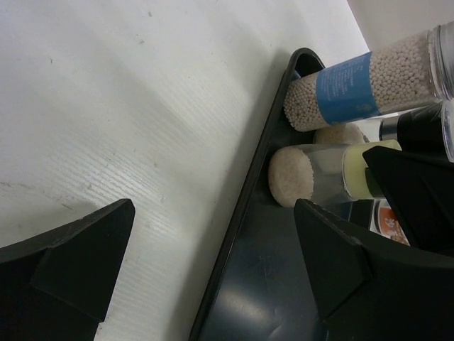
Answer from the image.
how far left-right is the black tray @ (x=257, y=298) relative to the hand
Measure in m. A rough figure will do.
The sideways correction needed to align the end effector with the black tray is 0.04 m right.
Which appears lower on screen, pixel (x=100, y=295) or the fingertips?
In the image, pixel (x=100, y=295) appears lower than the fingertips.
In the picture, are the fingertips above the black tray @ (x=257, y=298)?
Yes.
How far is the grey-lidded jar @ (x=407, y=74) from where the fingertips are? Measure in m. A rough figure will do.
The grey-lidded jar @ (x=407, y=74) is located 0.19 m from the end effector's fingertips.
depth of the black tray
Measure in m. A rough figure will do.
The estimated depth of the black tray from the camera is 0.25 m.
